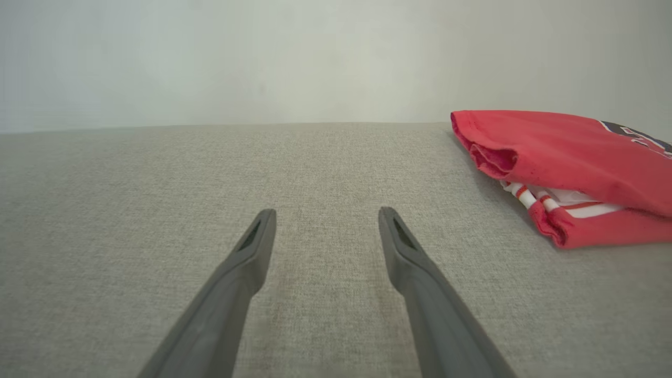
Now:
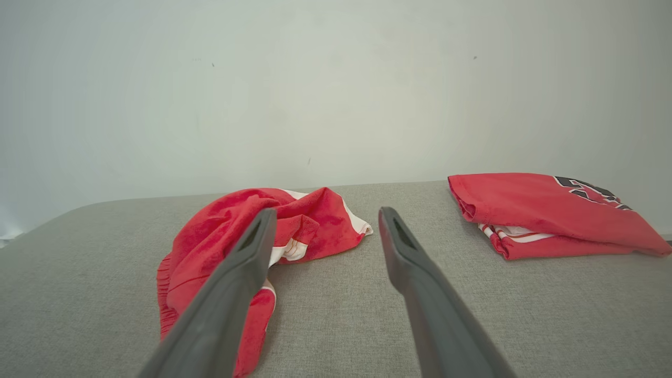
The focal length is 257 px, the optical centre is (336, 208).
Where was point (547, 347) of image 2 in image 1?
out of view
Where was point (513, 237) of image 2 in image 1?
[566, 209]
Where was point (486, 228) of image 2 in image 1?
[524, 191]
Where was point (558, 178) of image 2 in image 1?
[606, 124]
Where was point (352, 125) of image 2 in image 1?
[318, 38]
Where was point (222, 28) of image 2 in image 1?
out of view
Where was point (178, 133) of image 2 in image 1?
[71, 41]
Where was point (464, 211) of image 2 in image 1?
[482, 162]
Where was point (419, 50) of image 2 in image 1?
out of view
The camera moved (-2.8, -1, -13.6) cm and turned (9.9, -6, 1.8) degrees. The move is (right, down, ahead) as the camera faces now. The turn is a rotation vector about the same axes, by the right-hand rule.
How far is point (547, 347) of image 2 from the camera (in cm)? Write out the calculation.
In image 1: out of view, so can't triangulate
Estimated depth ≈ 19.1 cm
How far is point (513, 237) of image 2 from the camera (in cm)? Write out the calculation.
In image 1: (566, 209)
Lens distortion: too large to triangulate
Estimated depth ≈ 27.7 cm
